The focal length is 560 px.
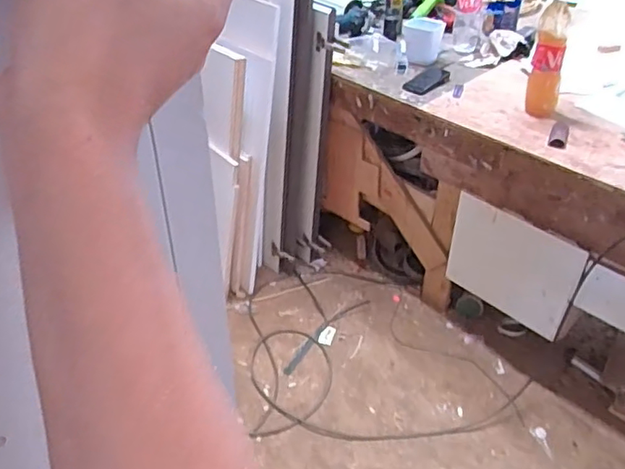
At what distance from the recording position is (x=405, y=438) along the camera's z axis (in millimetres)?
1777

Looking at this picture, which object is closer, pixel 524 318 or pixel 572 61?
pixel 524 318

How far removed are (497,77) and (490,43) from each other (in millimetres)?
291

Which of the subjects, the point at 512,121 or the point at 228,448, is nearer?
the point at 228,448

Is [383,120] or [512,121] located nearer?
[512,121]

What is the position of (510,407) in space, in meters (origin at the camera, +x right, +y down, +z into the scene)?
(0.673, 0.586, 1.883)

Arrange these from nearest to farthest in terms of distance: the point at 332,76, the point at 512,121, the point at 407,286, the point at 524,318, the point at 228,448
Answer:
the point at 228,448, the point at 512,121, the point at 524,318, the point at 332,76, the point at 407,286

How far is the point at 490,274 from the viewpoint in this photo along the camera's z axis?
1838 millimetres

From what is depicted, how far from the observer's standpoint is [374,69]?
6.587 feet

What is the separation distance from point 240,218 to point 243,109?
0.420 metres

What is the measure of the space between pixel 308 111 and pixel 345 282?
0.783 m

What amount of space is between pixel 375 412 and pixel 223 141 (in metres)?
1.060

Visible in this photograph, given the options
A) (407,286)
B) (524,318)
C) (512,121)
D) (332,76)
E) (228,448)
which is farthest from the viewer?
(407,286)

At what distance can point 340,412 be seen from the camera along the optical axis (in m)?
1.877

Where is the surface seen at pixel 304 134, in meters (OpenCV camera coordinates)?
(-0.027, -0.371, 2.106)

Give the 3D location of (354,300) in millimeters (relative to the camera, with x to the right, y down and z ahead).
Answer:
(177, 273, 2335)

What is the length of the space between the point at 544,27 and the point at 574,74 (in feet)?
1.808

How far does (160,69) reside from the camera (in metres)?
0.217

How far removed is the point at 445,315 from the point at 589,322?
0.545 metres

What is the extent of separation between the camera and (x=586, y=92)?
6.112 feet

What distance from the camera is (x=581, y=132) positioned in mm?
1573

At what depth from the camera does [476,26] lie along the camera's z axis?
2197 mm

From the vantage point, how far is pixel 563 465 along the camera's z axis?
1.702 meters
